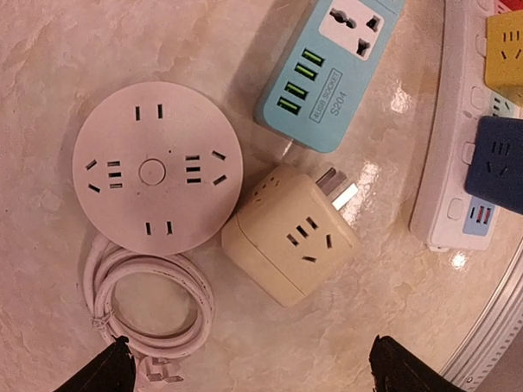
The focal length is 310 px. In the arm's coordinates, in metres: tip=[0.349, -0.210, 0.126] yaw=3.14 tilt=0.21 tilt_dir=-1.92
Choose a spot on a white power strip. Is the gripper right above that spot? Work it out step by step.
White power strip: pixel (447, 220)
Going straight down, the gripper lands at: (240, 275)
Gap right in the image ≈ 0.150 m
Gap up in the image ≈ 0.013 m
Image right, in the arm's axes = (cos(yaw), sin(yaw)) = (cos(3.14), sin(3.14)) = (-1.000, 0.002)
Image up, in the arm's axes = (-sin(yaw), cos(yaw)) = (-0.002, -1.000)
Move = gap right × image right + gap up × image up = 0.150 × (-1.000, 0.002) + 0.013 × (-0.002, -1.000) = (-0.150, -0.013) m
Goal = tip + move = (0.349, -0.210) + (-0.150, -0.013) = (0.199, -0.223) m
Distance to move = √((-0.150)² + (-0.013)²) = 0.151 m
Lined up (within 0.02 m)? 0.151 ≥ 0.02, so no
